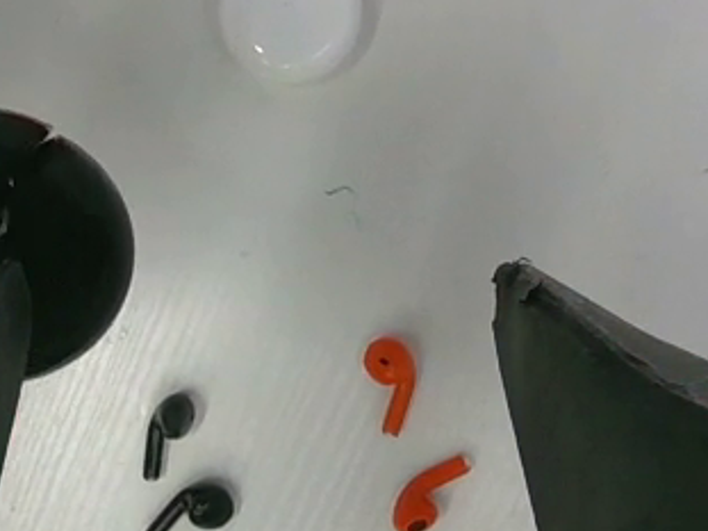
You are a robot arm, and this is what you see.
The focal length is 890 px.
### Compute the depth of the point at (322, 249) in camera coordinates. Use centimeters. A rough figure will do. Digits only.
31

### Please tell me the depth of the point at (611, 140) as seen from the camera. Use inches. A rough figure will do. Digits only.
12

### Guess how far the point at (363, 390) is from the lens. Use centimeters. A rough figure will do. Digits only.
31

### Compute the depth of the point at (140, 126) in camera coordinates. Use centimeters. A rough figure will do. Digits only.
31

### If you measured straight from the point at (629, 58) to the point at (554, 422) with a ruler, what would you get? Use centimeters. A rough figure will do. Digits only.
21

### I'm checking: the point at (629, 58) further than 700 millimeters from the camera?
No

